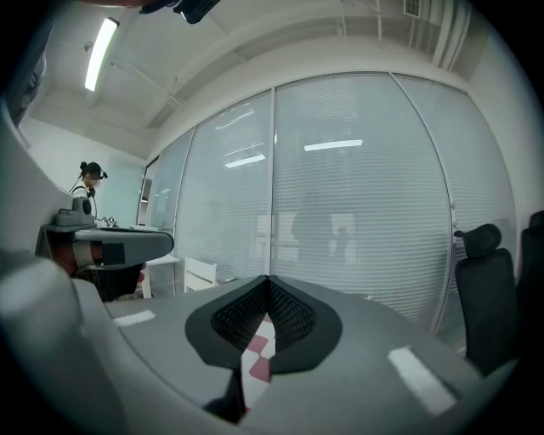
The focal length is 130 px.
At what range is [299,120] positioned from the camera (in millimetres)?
733

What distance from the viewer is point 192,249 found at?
96.6 cm

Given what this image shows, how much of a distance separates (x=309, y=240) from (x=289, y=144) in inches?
23.14

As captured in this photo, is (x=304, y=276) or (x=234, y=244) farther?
(x=234, y=244)

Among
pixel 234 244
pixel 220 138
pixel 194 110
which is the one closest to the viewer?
pixel 234 244

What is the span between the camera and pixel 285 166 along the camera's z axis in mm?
735

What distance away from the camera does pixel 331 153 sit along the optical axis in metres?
0.633

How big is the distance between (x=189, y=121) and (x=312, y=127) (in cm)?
169.6

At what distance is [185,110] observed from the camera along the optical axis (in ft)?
4.948

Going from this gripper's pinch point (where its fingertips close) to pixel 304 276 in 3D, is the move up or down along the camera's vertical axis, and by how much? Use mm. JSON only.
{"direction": "down", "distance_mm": 273}

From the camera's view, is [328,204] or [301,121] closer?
[328,204]

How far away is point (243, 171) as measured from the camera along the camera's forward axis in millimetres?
847

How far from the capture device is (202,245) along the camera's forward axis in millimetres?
920

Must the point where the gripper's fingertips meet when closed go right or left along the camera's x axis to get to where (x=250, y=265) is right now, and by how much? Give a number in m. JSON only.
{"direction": "left", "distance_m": 0.125}

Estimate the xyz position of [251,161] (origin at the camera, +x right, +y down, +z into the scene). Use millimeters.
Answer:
(-141, -363, 833)

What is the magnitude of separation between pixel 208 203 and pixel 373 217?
1.074 meters

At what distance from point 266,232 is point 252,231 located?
10.3 cm

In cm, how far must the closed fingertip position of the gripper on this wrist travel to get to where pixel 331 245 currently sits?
57.7

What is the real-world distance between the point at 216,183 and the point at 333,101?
103.7 centimetres

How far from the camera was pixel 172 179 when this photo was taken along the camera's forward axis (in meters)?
1.247

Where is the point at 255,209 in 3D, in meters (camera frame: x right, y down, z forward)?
(-0.100, -0.029, 0.776)

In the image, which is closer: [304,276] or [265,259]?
[304,276]

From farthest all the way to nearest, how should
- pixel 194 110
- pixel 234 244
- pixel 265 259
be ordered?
pixel 194 110, pixel 234 244, pixel 265 259

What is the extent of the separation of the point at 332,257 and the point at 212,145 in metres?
1.281

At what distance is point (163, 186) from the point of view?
4.411 feet

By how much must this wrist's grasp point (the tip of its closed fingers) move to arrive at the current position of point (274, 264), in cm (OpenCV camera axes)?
(2.0, 23.2, 58.5)

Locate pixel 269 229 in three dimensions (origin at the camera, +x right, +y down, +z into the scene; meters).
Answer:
(-0.015, 0.088, 0.713)
